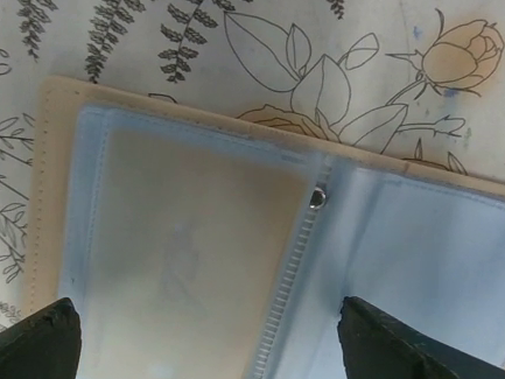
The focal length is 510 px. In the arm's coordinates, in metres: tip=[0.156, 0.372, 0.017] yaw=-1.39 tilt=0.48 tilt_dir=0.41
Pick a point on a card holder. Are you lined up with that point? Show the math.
Card holder: pixel (188, 195)
Going straight down, the gripper lands at: (212, 299)
Offset right in the picture ≈ -0.007 m
Offset up in the picture ≈ 0.033 m
Picture right, in the arm's axes = (cos(yaw), sin(yaw)) = (cos(-1.39), sin(-1.39)) = (0.180, -0.984)
Picture up, in the arm's axes = (-sin(yaw), cos(yaw)) = (0.984, 0.180)
Move = offset right * picture right + offset up * picture up = -0.007 * (0.180, -0.984) + 0.033 * (0.984, 0.180) = (0.031, 0.013) m
New position = tip + move = (0.156, 0.372) + (0.031, 0.013) = (0.187, 0.385) m
Distance to move = sqrt(0.031^2 + 0.013^2) = 0.034 m
Lined up (within 0.02 m)? 0.034 >= 0.02, so no
